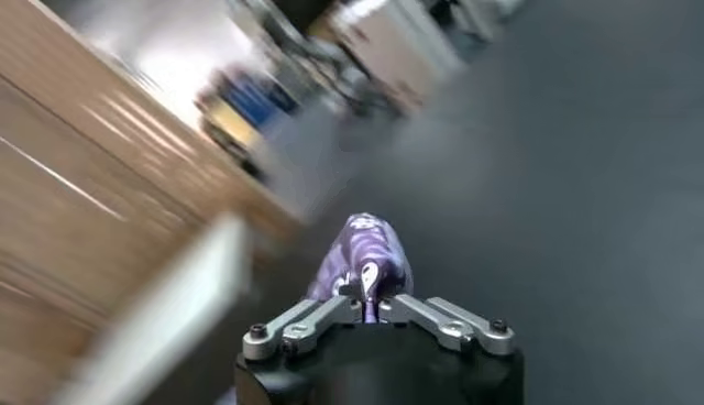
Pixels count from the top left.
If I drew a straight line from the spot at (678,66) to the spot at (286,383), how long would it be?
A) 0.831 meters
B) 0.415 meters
B) 0.415 meters
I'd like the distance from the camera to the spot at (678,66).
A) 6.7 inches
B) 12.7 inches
B) 12.7 inches
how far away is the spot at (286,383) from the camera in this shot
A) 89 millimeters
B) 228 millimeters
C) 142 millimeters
C) 142 millimeters
